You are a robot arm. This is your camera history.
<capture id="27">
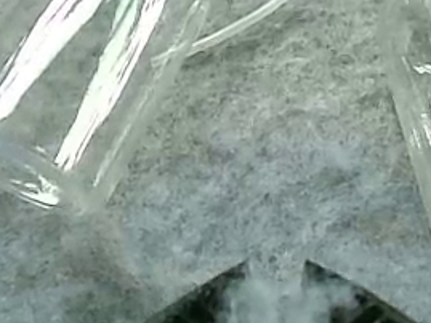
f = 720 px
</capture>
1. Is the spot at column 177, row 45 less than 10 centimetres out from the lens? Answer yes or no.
no
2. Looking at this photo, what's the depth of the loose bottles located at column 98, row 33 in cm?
about 16.8 centimetres
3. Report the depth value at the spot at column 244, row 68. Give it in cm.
about 20.2 centimetres
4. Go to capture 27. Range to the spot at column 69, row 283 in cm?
about 17.7 centimetres
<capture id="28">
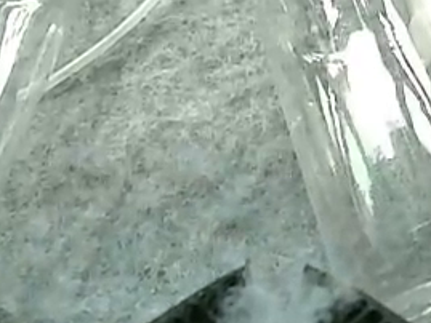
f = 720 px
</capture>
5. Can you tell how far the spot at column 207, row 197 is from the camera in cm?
about 18.7 centimetres
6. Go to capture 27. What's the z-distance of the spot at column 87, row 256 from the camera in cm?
about 18.0 centimetres
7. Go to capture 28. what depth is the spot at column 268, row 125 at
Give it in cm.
about 19.5 centimetres
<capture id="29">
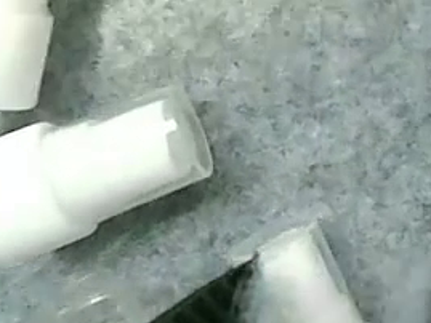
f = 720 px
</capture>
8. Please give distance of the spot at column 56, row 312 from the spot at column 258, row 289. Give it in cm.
about 4.8 centimetres
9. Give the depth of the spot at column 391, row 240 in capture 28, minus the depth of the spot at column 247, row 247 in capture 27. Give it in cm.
-2.9 centimetres
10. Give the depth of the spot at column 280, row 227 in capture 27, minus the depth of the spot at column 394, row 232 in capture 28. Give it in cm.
3.0 centimetres
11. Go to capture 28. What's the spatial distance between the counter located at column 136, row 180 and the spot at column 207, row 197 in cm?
about 1.9 centimetres
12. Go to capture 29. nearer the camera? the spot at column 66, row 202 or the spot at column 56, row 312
the spot at column 66, row 202
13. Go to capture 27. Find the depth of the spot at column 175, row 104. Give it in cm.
about 19.8 centimetres
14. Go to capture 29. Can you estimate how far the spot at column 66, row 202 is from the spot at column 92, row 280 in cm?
about 2.9 centimetres
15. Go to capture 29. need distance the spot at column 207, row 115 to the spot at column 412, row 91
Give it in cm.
about 4.0 centimetres
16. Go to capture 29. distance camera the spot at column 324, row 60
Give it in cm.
about 13.7 centimetres
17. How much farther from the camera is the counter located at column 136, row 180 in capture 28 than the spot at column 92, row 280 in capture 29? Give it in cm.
3.9 centimetres
